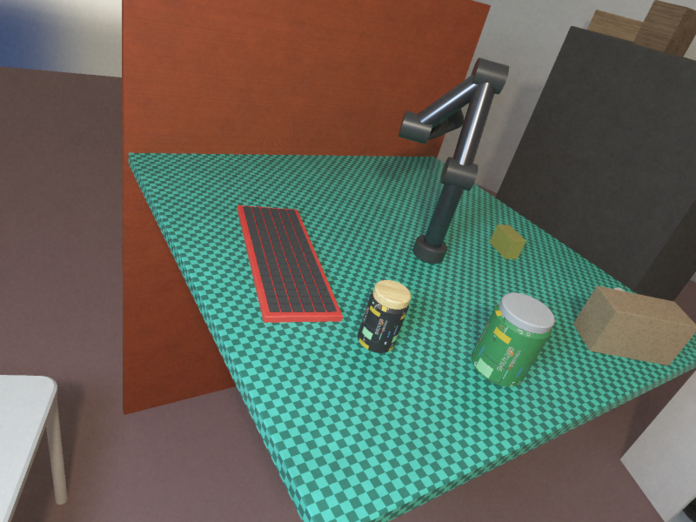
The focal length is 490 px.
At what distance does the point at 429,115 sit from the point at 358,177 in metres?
0.413

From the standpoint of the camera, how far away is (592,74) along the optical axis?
78.01 inches

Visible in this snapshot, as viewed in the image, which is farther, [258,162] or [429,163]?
[429,163]

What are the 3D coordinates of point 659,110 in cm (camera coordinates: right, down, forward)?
(113.4, -54.9, 178.9)

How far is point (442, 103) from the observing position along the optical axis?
0.960m

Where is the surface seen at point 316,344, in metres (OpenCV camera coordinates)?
(-0.049, 0.128, 0.752)

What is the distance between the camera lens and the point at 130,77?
1.057 meters

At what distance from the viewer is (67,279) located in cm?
208.8

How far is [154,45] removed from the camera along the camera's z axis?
1.046m

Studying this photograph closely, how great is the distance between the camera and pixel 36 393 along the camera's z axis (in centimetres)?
108.8

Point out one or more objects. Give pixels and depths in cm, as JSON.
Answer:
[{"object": "block", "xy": [507, 242], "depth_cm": 114.4}, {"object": "keyboard", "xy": [285, 267], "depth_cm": 87.6}, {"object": "jar", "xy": [384, 316], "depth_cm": 72.5}]

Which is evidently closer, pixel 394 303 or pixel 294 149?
pixel 394 303

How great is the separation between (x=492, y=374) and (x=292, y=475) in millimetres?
358

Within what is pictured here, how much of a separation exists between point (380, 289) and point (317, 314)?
0.406 feet

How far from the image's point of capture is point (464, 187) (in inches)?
37.96

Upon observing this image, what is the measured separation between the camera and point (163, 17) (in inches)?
40.34

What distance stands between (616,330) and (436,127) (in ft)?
1.749
